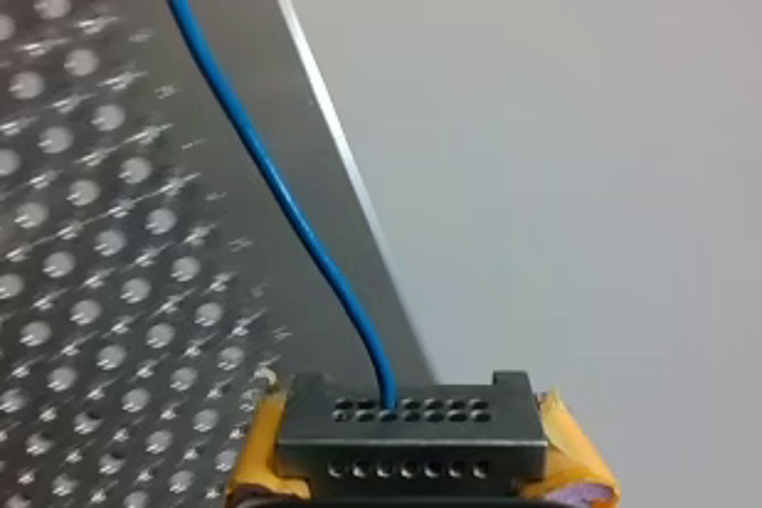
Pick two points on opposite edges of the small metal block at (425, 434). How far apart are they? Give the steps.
Real size ~ 4.0 cm
Edge pixels: (279, 436), (540, 433)
Size in the image = sqrt((540 - 279)**2 + (436 - 433)**2) = 261 px
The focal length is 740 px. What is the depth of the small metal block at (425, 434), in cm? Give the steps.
Distance = focal length * real size / size in the image = 740 * 4.0 / 261 = 11.3 cm
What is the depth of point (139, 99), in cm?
26.7
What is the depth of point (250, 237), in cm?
28.7
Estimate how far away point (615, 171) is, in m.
0.33
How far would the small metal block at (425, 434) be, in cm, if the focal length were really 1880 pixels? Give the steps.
Distance = focal length * real size / size in the image = 1880 * 4.0 / 261 = 28.8 cm
